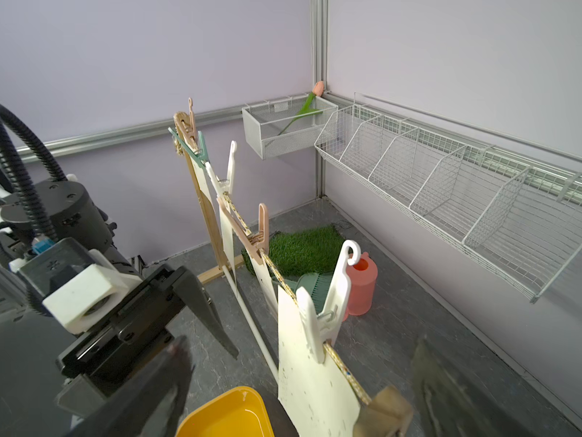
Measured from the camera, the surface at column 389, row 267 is 73.5 cm away.
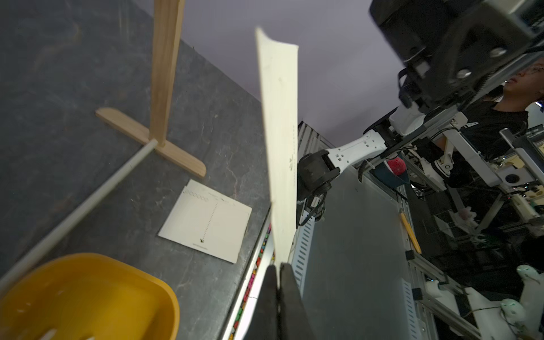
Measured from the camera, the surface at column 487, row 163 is 53.9 cm away.
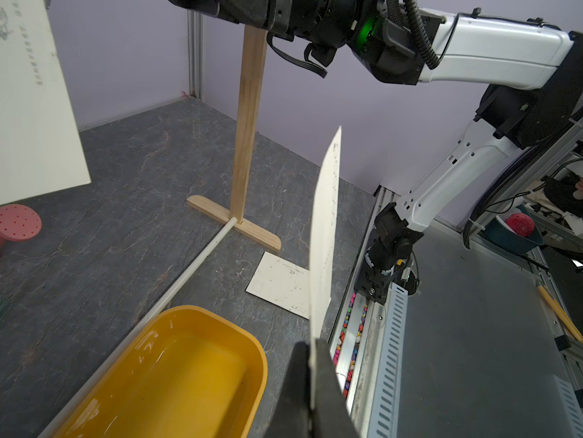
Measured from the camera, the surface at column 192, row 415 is 32.0 cm away.
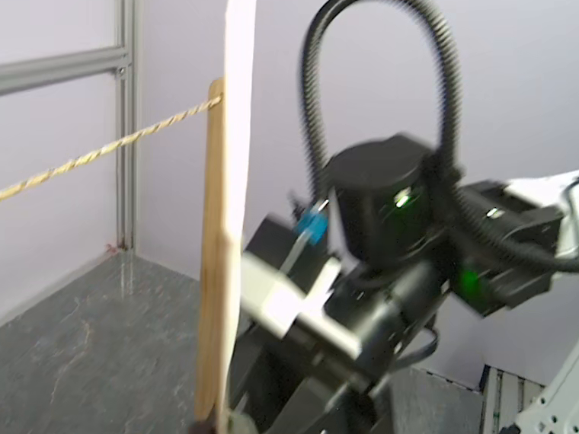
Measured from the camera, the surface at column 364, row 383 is 30.2 cm away.
